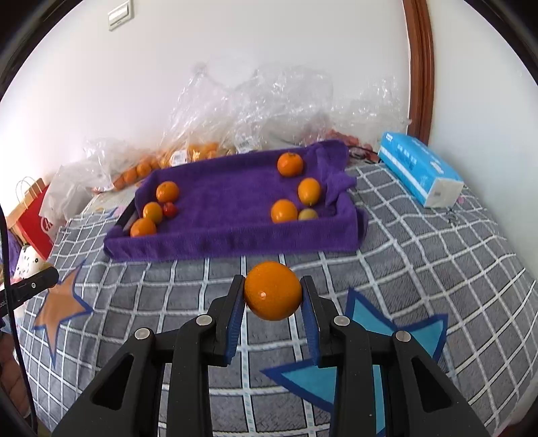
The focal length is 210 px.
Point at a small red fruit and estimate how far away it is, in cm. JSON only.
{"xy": [168, 210], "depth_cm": 28.3}
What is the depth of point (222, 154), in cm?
39.4
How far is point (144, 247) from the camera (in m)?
0.219
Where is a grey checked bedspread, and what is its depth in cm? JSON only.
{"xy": [421, 263], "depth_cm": 18.3}
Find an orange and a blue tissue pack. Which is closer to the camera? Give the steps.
Orange: pixel (273, 293), depth ~ 9.9 cm
Blue tissue pack: pixel (430, 179), depth ~ 21.9 cm
Compare the depths: 9.9 < 21.9
Answer: orange
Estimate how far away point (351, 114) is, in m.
0.400
